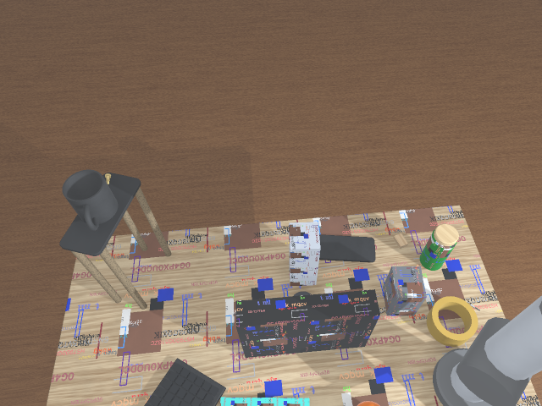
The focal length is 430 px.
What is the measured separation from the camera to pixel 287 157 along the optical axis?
211.8 centimetres

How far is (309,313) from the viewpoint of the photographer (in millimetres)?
813

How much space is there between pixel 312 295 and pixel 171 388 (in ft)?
1.232

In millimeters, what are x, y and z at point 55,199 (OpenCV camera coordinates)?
(-983, -17, 2018)

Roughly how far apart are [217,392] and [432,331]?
504 millimetres

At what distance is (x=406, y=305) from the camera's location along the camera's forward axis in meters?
0.958

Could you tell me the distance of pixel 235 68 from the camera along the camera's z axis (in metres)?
2.526

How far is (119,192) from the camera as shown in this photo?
2.890 ft

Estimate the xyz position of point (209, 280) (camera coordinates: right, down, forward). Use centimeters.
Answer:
(-15.4, 19.6, 108.7)

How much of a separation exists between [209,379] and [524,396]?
689mm

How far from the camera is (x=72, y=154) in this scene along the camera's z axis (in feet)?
7.135

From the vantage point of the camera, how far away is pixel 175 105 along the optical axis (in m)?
2.359

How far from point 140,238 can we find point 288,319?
1.569 ft

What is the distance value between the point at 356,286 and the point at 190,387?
1.479ft

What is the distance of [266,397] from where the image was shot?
0.913 metres

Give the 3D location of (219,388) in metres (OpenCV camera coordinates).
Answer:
(-0.109, 0.400, 0.925)

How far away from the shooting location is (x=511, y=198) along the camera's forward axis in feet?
6.330

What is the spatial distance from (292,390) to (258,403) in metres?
0.078
